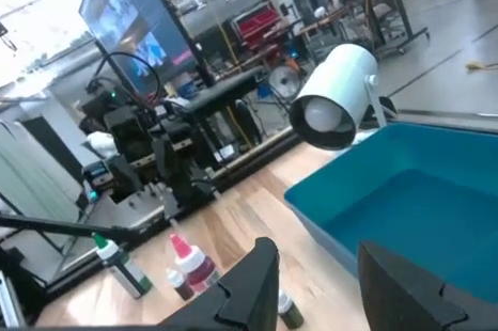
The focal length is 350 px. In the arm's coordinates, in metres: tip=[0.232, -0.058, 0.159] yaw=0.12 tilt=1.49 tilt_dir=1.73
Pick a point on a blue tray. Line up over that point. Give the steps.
Blue tray: pixel (468, 200)
Spot straight below the gripper: below the image
Gap right in the image ≈ 0.128 m
Gap up in the image ≈ 0.248 m
Image right, in the arm's axes = (cos(yaw), sin(yaw)) = (cos(0.12), sin(0.12)) = (0.993, 0.120)
Image up, in the arm's axes = (-sin(yaw), cos(yaw)) = (-0.120, 0.993)
Move = gap right × image right + gap up × image up = 0.128 × (0.993, 0.120) + 0.248 × (-0.120, 0.993) = (0.097, 0.262) m
New position = tip + move = (0.232, -0.058) + (0.097, 0.262) = (0.329, 0.204) m
Length of the move = √(0.097² + 0.262²) = 0.279 m
Already lined up (within 0.02 m)? 0.279 ≥ 0.02, so no
